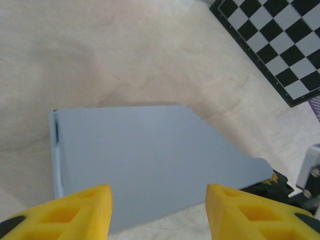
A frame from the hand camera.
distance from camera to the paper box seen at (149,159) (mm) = 191
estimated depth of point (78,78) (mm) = 288
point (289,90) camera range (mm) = 514
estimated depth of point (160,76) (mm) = 363
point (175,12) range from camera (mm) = 467
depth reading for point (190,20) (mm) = 484
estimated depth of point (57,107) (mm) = 258
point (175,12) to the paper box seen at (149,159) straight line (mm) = 410
